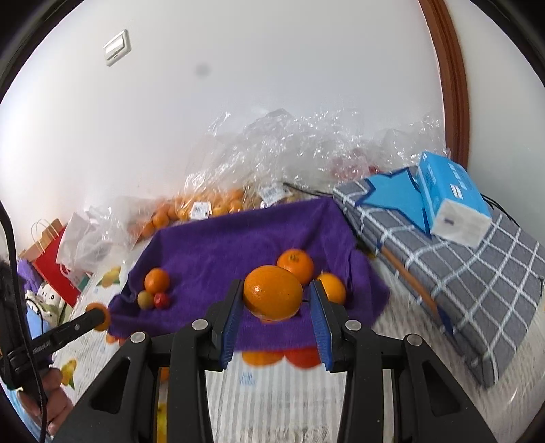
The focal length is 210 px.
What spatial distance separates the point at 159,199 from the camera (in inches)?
18.03

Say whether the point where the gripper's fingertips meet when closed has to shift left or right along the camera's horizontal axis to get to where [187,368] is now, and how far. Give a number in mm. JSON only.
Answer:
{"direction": "left", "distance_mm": 30}

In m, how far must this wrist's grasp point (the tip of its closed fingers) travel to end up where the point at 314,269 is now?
0.108

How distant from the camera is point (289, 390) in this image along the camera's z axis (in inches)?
5.82

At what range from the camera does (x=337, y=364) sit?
63mm

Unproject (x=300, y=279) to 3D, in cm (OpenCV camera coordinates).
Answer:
(2.6, 5.1, 22.0)

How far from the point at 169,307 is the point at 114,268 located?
237 millimetres

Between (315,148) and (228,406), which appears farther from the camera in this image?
(315,148)

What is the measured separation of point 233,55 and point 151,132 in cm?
26.9

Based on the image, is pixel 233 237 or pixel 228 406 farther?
pixel 233 237

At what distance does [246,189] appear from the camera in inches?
16.03

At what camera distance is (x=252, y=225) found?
1.112 feet

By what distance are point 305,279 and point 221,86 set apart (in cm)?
41.8

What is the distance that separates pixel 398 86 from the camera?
335mm

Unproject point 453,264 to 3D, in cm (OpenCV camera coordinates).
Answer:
(19.2, 3.6, 16.6)

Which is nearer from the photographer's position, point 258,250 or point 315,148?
point 258,250

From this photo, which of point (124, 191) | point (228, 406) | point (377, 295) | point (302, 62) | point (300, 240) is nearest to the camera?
point (228, 406)

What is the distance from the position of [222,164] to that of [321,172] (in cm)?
21.2

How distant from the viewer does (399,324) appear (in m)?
0.168

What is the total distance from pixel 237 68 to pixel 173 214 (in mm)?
363

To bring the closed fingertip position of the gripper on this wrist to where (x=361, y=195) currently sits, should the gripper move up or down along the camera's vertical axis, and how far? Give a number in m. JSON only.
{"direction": "up", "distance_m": 0.087}

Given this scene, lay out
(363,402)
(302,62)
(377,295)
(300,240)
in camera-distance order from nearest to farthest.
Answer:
1. (363,402)
2. (377,295)
3. (300,240)
4. (302,62)

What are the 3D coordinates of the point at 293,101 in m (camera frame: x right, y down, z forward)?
(0.035, -0.277, 0.382)

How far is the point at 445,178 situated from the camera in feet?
0.666

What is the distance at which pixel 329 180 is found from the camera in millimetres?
360

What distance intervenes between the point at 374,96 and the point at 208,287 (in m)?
0.496

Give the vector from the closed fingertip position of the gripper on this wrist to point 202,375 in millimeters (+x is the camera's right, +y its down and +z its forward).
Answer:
(-26, 11, -75)
